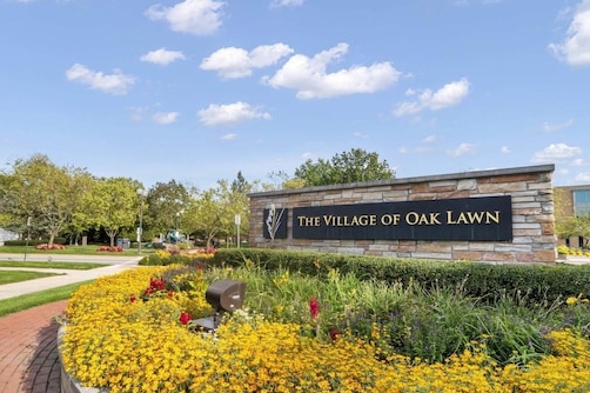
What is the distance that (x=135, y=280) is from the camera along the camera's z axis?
6286 millimetres

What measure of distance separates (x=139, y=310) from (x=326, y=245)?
6106 millimetres

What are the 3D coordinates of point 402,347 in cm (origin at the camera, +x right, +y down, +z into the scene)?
(101, 144, 351)

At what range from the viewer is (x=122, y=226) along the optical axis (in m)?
35.6

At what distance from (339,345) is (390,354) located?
527 millimetres

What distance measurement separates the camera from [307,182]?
3549cm

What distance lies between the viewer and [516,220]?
7.04m

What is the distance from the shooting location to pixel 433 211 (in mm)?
7913

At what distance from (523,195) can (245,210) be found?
23.8 metres

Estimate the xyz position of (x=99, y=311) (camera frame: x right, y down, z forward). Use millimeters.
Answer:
(-2125, 1248, 3913)

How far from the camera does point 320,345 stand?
10.2ft

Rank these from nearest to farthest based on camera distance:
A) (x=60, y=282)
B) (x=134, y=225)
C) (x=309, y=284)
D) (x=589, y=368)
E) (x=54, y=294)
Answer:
(x=589, y=368) → (x=309, y=284) → (x=54, y=294) → (x=60, y=282) → (x=134, y=225)

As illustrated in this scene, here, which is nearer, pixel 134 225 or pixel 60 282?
pixel 60 282

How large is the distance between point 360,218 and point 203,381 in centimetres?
708

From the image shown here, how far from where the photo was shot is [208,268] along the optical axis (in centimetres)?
825

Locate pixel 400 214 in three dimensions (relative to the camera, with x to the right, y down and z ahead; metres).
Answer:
(2.33, 0.42, 8.36)

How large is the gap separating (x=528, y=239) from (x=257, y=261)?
17.9 ft

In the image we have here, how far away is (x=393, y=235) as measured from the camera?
8.41 metres

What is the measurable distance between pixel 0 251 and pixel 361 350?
29.8 m

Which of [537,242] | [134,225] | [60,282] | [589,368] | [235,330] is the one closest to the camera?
[589,368]

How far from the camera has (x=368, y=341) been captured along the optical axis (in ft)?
11.9

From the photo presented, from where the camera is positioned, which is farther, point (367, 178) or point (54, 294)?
point (367, 178)

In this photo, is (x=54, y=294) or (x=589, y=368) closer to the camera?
(x=589, y=368)
